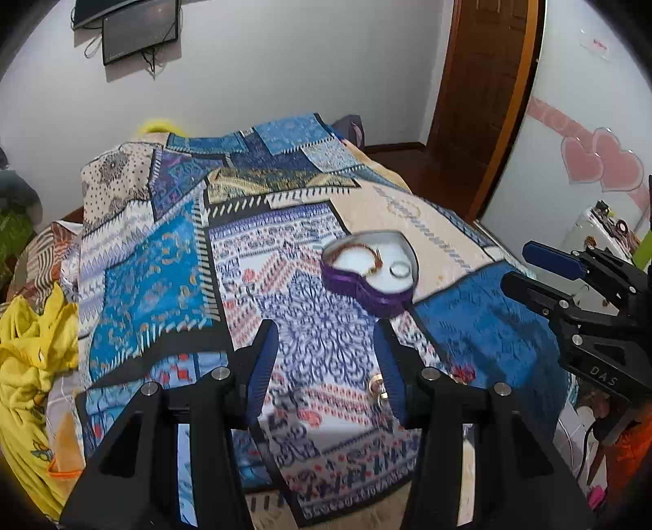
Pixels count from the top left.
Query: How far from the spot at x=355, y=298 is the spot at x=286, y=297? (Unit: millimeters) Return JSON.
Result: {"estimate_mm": 68}
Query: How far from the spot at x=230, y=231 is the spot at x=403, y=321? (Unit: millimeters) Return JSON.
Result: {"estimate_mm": 221}
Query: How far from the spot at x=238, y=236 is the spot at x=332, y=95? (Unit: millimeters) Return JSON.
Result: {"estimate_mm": 1477}
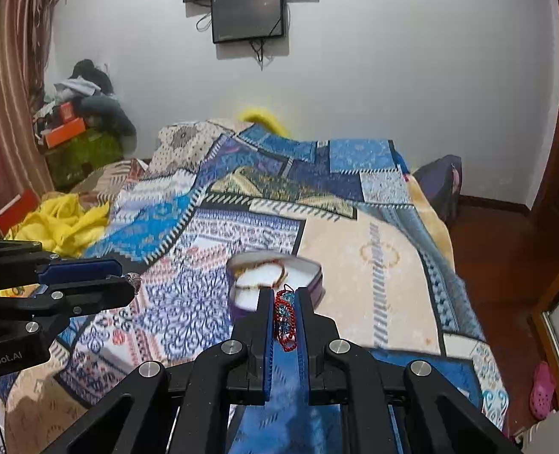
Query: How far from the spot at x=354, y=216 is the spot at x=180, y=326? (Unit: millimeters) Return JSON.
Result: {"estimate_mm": 286}
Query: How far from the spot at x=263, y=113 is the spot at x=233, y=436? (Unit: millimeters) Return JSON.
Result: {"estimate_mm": 1499}
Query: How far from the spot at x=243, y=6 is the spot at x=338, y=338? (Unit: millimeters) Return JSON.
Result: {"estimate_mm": 1503}
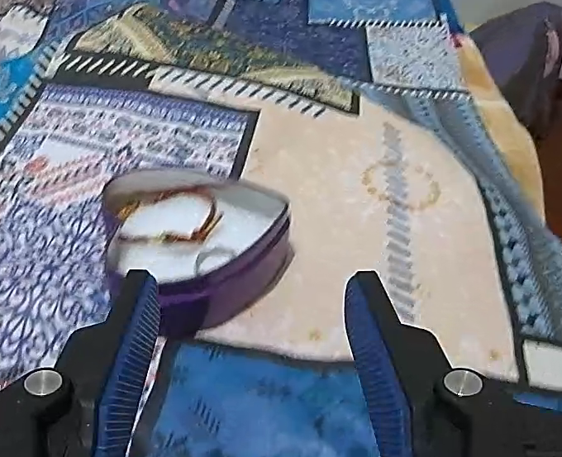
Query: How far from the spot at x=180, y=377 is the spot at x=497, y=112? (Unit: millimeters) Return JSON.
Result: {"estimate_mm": 502}
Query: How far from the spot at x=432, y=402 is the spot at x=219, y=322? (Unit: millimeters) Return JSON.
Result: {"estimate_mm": 168}
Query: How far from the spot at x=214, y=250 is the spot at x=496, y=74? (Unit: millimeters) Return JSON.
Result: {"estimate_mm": 1272}
